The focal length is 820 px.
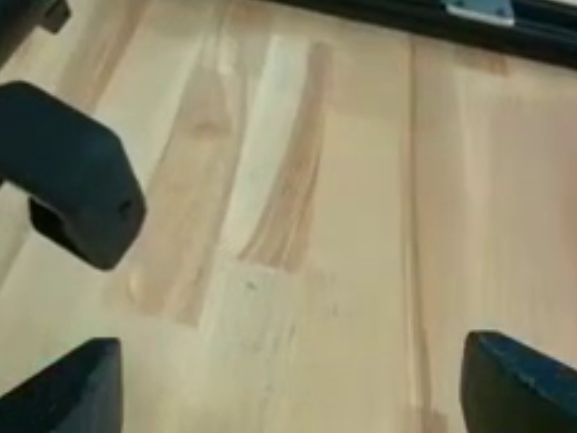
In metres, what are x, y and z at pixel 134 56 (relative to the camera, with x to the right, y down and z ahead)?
(-0.098, -0.101, 0.518)

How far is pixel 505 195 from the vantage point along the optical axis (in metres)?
0.484

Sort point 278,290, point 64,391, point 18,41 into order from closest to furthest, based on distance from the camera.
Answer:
point 64,391, point 18,41, point 278,290

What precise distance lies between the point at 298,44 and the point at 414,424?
0.312m

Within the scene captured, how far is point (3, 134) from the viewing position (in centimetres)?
21.0

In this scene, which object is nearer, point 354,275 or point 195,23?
point 354,275

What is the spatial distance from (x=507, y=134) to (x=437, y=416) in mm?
244

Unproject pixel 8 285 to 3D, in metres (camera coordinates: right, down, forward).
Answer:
(-0.123, 0.030, 0.352)

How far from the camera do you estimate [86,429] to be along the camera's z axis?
0.086 metres

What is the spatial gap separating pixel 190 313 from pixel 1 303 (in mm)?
81

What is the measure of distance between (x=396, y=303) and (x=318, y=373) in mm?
64

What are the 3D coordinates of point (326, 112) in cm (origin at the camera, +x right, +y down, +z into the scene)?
(2.2, -6.4, 51.3)

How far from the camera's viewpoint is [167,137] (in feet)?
1.504

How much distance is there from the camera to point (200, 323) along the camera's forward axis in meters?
0.359

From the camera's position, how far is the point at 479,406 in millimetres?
102

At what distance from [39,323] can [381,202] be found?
200mm

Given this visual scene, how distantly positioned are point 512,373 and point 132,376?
25.7 centimetres

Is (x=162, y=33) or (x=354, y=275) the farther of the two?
(x=162, y=33)

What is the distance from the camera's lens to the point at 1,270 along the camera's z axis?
357 millimetres

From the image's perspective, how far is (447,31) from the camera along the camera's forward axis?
0.616m

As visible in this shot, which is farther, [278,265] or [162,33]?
[162,33]

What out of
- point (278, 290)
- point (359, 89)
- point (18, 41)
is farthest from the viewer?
point (359, 89)

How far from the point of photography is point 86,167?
210 millimetres
